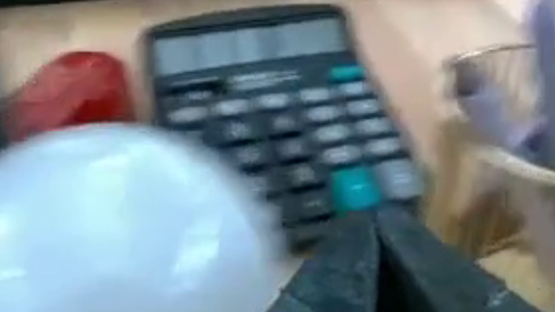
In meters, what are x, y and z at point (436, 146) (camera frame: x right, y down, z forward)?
(0.085, -0.005, 0.340)

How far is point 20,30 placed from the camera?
0.441 m

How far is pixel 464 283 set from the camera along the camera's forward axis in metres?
0.077

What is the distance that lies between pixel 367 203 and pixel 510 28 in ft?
0.761

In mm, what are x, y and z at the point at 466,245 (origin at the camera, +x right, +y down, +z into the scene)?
(63, 29, 212)

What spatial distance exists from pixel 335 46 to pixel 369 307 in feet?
0.949

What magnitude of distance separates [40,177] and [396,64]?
0.307 m

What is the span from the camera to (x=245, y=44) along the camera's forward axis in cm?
34.6

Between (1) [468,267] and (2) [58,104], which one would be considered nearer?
(1) [468,267]

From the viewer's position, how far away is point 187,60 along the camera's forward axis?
1.104ft

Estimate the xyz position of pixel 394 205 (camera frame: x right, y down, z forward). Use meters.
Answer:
(0.052, 0.022, 0.283)

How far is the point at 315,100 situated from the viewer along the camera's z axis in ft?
1.058

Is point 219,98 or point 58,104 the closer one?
point 58,104

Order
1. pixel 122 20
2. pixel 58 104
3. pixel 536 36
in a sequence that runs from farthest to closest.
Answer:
1. pixel 122 20
2. pixel 58 104
3. pixel 536 36

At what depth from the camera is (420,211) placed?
0.285 m

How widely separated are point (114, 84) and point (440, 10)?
257mm

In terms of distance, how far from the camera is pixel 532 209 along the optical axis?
0.185m

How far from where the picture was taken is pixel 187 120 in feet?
1.030

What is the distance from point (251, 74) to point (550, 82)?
0.563 ft

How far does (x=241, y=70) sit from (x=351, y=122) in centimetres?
6.5

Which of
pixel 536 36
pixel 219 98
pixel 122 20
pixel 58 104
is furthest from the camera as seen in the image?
pixel 122 20

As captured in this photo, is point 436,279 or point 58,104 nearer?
point 436,279

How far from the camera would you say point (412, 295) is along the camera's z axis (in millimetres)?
78
